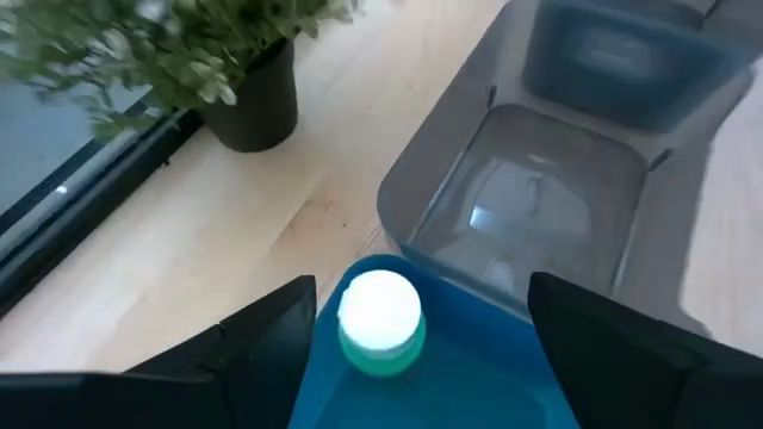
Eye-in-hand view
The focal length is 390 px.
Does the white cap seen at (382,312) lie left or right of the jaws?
left
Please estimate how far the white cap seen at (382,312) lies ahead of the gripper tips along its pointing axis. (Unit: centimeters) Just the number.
0.9
